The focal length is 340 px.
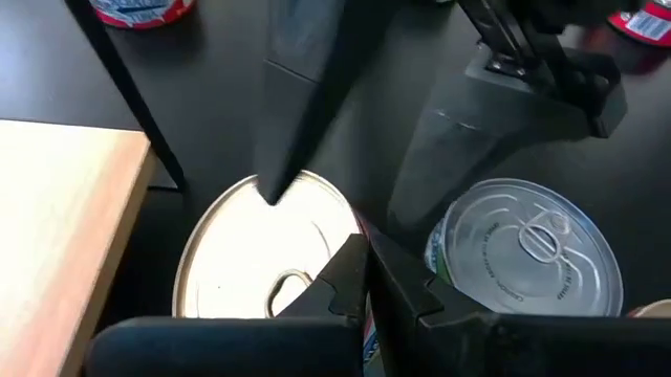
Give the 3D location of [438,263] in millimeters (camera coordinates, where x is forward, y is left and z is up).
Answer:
(162, -48, -34)

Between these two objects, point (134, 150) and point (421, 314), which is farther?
point (134, 150)

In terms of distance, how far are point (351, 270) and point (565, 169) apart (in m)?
0.219

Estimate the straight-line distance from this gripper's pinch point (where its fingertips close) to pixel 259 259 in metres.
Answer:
0.045

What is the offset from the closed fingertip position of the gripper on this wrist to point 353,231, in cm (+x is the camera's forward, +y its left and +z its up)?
(0.6, 0.5, 0.6)

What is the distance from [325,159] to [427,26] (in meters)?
0.171

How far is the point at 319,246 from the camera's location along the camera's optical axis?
0.120 meters

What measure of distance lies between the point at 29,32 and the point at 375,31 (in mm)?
316

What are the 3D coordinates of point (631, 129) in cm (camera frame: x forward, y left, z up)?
(25.6, -22.4, 4.8)

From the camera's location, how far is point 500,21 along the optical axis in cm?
10.5

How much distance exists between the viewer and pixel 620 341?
3.5 cm

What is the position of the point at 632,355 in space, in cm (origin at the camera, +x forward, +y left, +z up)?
(3.5, -3.1, -1.7)

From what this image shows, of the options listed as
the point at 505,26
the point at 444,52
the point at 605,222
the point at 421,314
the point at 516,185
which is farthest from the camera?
the point at 444,52

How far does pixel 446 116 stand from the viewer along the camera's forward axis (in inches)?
5.29

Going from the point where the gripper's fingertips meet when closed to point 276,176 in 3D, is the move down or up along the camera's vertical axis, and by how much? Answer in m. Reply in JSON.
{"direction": "up", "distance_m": 0.023}

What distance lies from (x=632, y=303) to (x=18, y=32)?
45.0 cm

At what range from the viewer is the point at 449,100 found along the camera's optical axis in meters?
0.136

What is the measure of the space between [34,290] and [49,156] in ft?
0.204

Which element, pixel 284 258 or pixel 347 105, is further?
pixel 347 105

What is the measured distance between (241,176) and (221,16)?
6.36 inches

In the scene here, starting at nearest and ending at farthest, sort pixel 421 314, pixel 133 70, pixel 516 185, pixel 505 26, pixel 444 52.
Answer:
1. pixel 421 314
2. pixel 505 26
3. pixel 516 185
4. pixel 133 70
5. pixel 444 52

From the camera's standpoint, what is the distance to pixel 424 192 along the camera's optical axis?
0.427 feet

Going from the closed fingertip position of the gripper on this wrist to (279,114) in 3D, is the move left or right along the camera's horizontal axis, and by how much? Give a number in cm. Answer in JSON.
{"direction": "left", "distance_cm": 2.4}

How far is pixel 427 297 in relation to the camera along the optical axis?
0.066 m

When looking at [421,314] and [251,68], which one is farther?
[251,68]

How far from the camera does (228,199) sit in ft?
0.468

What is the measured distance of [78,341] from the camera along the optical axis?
12.4 cm
